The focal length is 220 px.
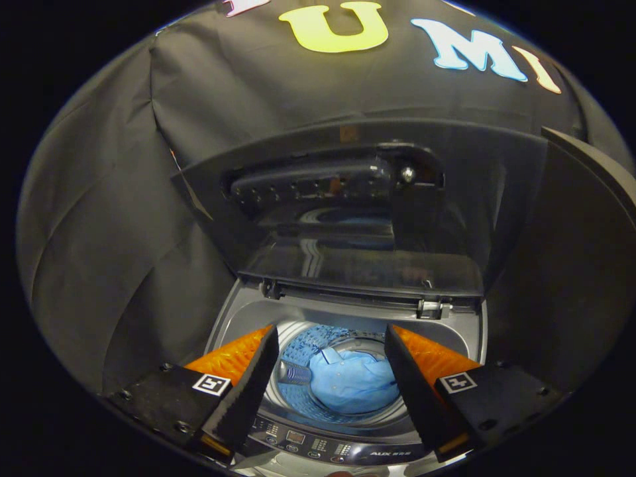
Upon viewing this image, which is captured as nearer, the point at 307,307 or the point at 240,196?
the point at 240,196

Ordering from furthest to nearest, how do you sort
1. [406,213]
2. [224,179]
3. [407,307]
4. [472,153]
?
[407,307]
[224,179]
[406,213]
[472,153]

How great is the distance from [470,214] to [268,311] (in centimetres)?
30.9

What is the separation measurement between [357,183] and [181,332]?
78.5 centimetres

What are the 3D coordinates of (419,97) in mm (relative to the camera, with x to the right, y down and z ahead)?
(292, -498, 467)

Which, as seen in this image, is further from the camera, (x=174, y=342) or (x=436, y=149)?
(x=174, y=342)

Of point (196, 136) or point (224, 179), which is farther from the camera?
point (196, 136)

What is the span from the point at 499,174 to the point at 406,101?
58.5 cm

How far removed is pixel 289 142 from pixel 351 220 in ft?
0.31

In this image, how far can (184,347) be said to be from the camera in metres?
0.58

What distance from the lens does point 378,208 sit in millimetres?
171

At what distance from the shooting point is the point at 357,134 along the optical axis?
5.26 inches

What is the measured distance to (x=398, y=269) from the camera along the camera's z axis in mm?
221

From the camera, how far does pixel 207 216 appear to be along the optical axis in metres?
0.26

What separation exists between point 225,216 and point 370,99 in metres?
0.58

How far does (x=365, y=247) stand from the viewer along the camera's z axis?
21.4cm

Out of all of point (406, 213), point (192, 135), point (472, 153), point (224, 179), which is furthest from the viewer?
point (192, 135)

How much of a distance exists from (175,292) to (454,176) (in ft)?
2.50

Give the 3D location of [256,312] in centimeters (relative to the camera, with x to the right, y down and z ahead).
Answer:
(-10.0, 13.3, 31.8)

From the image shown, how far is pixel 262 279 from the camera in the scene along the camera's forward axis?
335 millimetres

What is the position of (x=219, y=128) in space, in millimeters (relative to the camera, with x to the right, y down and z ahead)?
(-312, -391, 542)

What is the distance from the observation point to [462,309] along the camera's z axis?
8.41 inches

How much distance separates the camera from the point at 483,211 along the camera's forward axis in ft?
0.44
